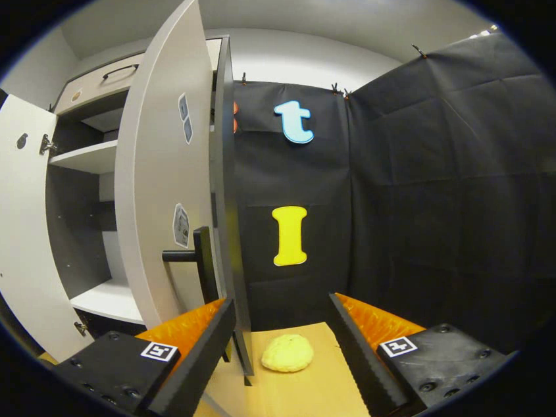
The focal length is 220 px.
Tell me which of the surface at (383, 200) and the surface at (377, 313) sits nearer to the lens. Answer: The surface at (377, 313).
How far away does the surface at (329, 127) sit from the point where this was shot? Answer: 108 centimetres.
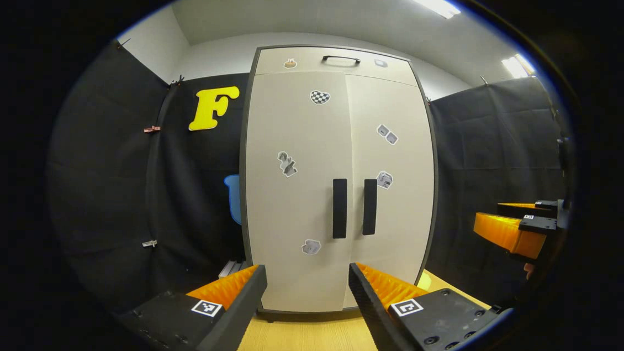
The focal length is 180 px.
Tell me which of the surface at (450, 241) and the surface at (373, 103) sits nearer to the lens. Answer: The surface at (373, 103).
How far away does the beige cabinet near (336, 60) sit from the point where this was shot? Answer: 43 centimetres.
